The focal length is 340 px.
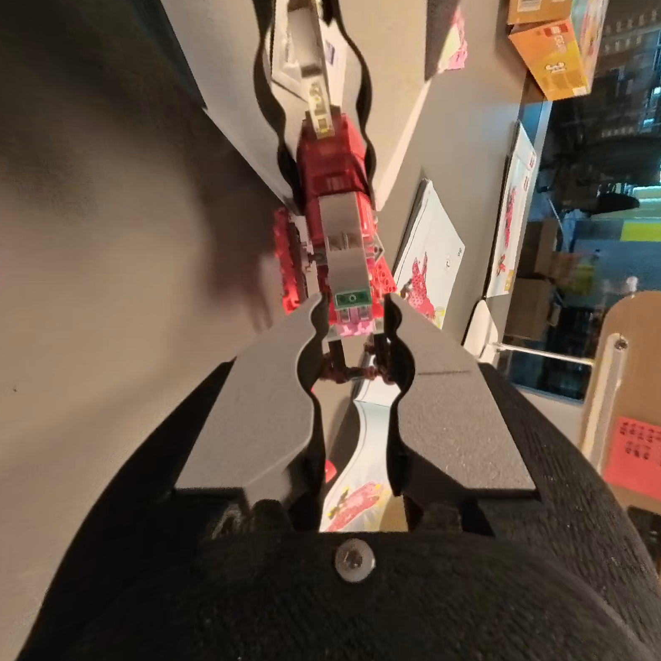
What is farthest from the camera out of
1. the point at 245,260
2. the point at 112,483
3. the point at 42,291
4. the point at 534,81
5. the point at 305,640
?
the point at 534,81

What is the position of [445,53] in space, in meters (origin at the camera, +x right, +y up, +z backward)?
(0.093, 0.221, -0.258)

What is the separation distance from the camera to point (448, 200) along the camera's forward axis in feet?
1.07

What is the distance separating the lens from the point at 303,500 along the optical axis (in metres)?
0.24

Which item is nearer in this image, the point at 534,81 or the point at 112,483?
the point at 112,483

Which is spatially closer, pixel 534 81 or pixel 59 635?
pixel 59 635

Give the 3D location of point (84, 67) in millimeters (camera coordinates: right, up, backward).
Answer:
(-79, 86, -116)

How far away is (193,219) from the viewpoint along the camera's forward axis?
0.15 metres

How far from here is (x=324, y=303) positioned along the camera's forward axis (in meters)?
0.13

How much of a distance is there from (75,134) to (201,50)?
51 mm

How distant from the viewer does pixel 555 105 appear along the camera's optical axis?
3170 millimetres

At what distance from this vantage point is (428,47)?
100 mm

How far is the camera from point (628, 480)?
1.179 feet

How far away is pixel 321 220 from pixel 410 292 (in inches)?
6.99

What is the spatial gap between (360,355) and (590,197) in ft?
18.31

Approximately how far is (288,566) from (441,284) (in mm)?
336

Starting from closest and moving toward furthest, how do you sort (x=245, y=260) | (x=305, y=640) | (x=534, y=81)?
(x=305, y=640) → (x=245, y=260) → (x=534, y=81)

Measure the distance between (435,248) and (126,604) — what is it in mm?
328

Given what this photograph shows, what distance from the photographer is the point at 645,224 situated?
4.46m

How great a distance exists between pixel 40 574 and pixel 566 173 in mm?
4647

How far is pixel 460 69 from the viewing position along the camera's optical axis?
0.30m

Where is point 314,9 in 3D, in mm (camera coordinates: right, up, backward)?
(-5, 109, -113)

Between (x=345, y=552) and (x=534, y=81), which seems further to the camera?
(x=534, y=81)
